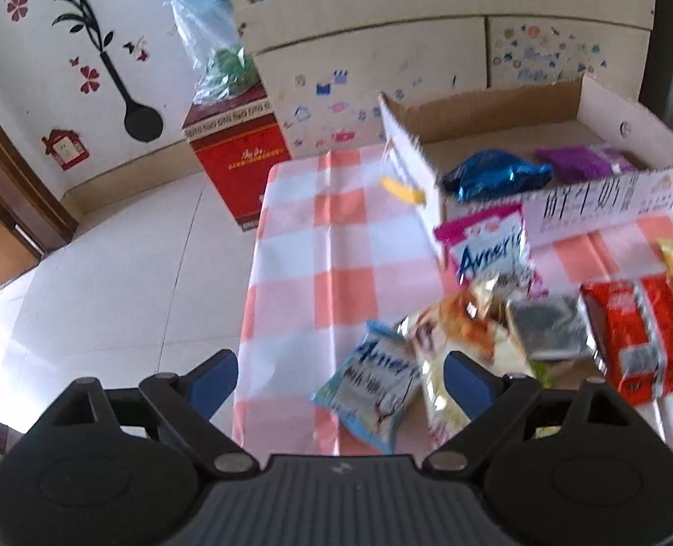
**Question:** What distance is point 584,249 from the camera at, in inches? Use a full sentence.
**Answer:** The distance from the camera to point 584,249 is 10.7 in.

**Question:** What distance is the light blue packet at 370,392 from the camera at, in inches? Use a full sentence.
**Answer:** The distance from the camera to the light blue packet at 370,392 is 9.0 in.

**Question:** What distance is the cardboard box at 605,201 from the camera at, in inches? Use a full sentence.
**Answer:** The distance from the camera to the cardboard box at 605,201 is 9.7 in.

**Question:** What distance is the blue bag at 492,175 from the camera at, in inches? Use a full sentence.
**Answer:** The distance from the camera to the blue bag at 492,175 is 10.4 in.

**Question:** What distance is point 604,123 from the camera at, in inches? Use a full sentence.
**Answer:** The distance from the camera to point 604,123 is 13.0 in.

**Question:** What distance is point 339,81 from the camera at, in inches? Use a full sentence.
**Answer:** The distance from the camera to point 339,81 is 14.9 in.

